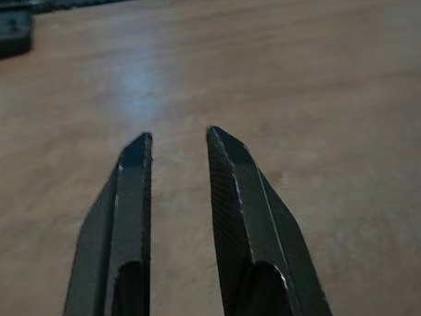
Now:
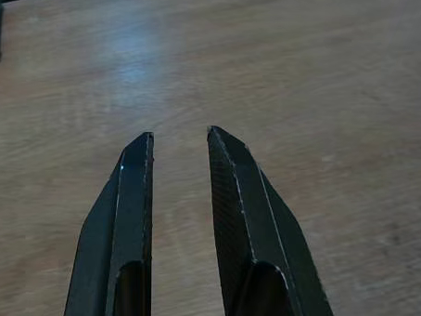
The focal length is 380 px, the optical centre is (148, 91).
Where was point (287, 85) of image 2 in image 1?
[228, 62]
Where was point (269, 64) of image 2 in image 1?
[220, 51]
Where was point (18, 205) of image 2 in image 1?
[48, 120]
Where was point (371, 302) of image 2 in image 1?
hidden
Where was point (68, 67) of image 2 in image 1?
[82, 53]
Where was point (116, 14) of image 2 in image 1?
[118, 22]
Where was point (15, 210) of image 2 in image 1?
[46, 122]
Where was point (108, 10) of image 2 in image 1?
[113, 20]
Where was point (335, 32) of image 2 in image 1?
[271, 33]
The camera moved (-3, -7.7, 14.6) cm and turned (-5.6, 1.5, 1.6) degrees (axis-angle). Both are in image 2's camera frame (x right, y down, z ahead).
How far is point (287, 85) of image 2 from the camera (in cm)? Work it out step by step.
Same point in image 1: (228, 62)
Lens distortion: small
Without the rotation = (228, 62) rotated by (5.6, -1.5, -1.6) degrees = (217, 22)
Disparity in x = 217 - 287 = -70 px
Pixels from centre = 217 - 148 = 69 px
Depth = (focal length · move right - pixels from centre · move ahead) / disparity = (380 · (-3) - 69 · 14.6) / (-70) = (-1140 - 1007.4) / (-70) = -2147.4 / (-70) = 30.7 cm
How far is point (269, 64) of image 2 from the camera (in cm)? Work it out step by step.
Same point in image 1: (220, 51)
Lens distortion: small
Without the rotation = (220, 51) rotated by (5.6, -1.5, -1.6) degrees = (209, 11)
Disparity in x = 209 - 269 = -60 px
Pixels from centre = 209 - 148 = 61 px
Depth = (focal length · move right - pixels from centre · move ahead) / disparity = (380 · (-3) - 61 · 14.6) / (-60) = (-1140 - 890.6) / (-60) = -2030.6 / (-60) = 33.8 cm
